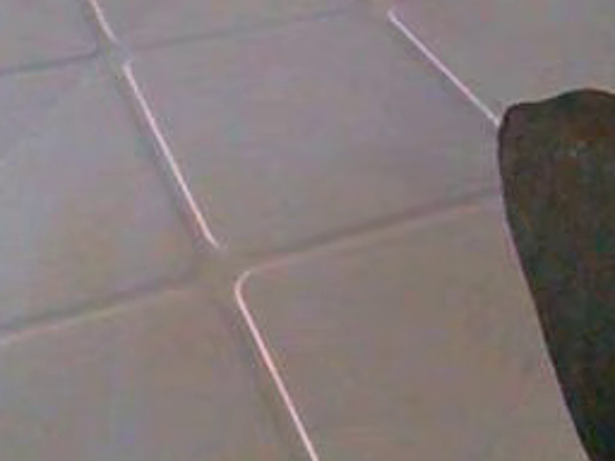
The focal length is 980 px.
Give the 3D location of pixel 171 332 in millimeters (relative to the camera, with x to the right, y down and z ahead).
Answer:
(-31, 22, 219)

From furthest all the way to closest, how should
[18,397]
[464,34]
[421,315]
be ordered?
[464,34]
[421,315]
[18,397]

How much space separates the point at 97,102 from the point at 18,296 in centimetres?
8.4

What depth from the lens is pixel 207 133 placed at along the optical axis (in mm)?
281

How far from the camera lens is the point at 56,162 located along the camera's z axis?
0.26 m

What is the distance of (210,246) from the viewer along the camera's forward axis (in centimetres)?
24.3

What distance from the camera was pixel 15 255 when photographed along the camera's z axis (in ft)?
0.75

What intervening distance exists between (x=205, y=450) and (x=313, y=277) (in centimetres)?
5.8

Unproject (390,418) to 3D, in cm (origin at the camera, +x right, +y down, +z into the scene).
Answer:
(1.6, 3.7, 21.2)

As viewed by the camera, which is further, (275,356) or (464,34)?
(464,34)

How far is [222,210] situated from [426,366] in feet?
0.21

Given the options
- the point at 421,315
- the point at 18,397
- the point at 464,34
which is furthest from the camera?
the point at 464,34

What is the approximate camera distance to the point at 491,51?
1.133 ft

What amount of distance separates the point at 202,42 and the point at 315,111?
5.1 centimetres

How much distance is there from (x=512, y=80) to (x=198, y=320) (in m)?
0.16

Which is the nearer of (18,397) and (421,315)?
(18,397)

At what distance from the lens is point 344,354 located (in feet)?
0.73

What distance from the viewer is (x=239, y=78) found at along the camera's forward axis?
30.7 centimetres

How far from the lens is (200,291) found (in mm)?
230

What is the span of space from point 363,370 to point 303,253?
0.04 m

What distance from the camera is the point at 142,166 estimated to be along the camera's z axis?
0.865ft

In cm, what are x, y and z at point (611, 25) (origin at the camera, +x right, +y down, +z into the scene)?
(10.9, -7.6, 37.3)
